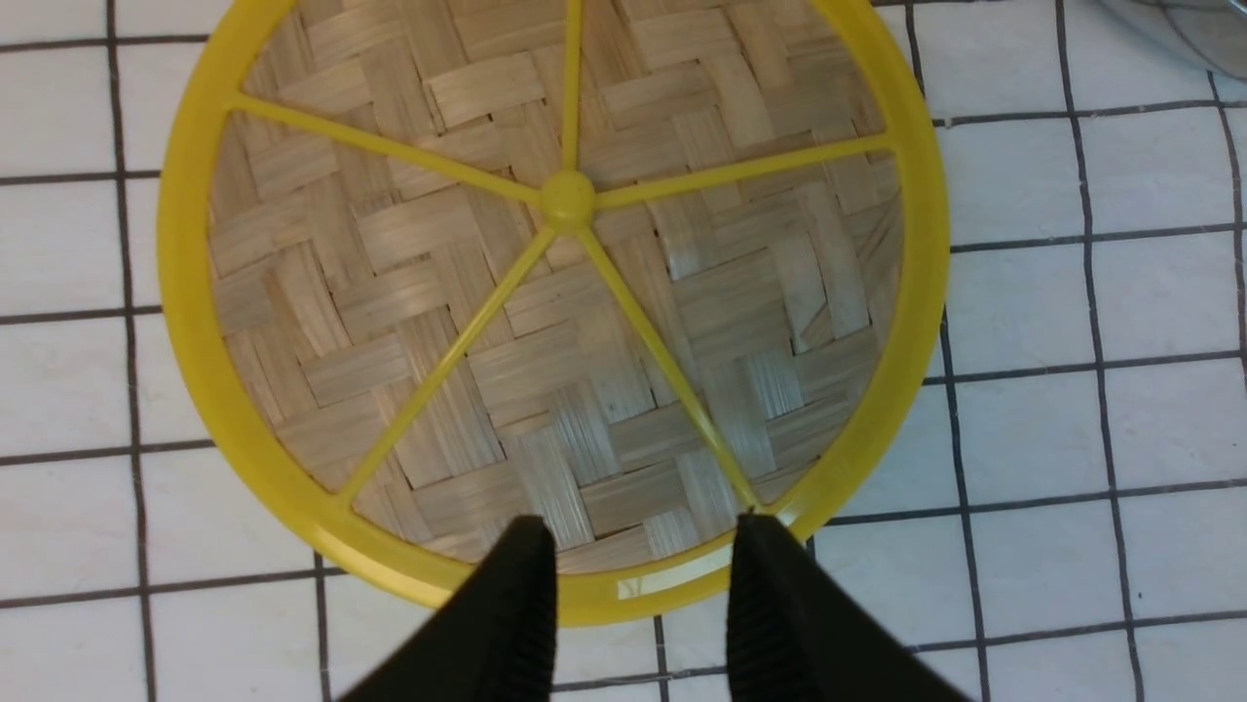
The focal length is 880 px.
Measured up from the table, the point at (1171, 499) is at 0 cm.
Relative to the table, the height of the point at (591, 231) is 4 cm.
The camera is 25 cm above the table.
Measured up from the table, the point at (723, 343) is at 3 cm.
